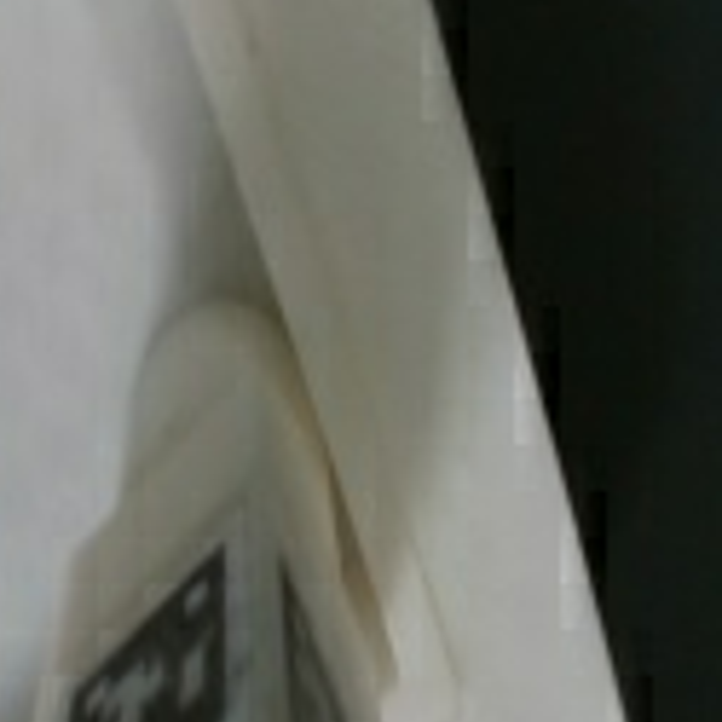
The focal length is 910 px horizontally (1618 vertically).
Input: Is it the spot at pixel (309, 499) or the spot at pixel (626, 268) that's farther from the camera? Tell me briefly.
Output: The spot at pixel (626, 268), by depth.
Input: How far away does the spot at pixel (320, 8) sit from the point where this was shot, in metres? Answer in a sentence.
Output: It's roughly 0.113 m from the lens.
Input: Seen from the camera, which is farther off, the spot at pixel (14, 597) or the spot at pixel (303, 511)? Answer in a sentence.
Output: The spot at pixel (14, 597) sits farther back.
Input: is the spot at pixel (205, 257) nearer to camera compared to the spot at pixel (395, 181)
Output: No
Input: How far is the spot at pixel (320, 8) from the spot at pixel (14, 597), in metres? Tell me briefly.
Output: Estimated: 0.081 m.
